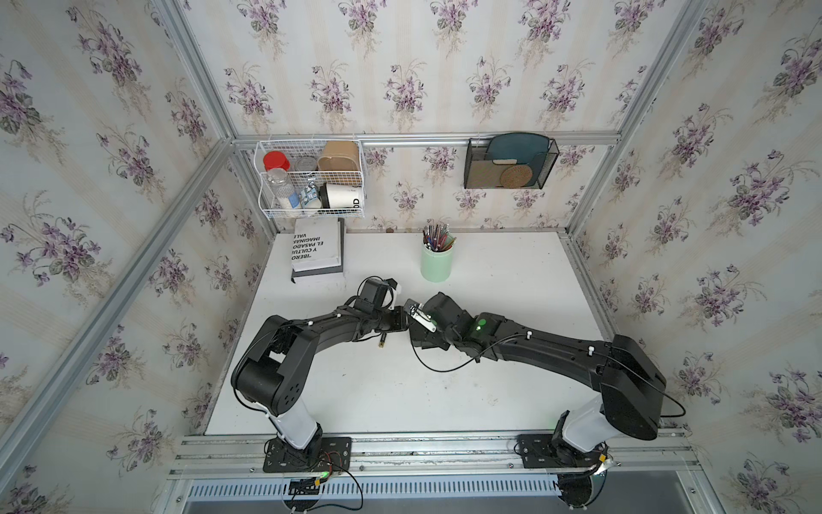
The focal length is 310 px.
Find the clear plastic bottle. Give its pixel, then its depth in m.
(281, 184), 0.874 m
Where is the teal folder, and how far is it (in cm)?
(528, 149), 96.0 cm
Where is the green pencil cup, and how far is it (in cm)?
(437, 266), 106.5 cm
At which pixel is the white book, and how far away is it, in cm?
(317, 244), 107.4 cm
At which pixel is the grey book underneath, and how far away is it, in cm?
(324, 270), 108.3 cm
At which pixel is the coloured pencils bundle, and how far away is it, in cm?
(436, 238), 101.6 cm
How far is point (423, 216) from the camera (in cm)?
122.8
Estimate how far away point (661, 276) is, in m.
0.861
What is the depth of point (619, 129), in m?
0.956
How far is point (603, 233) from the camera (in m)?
1.084
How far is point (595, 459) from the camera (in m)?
0.736
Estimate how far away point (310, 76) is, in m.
0.853
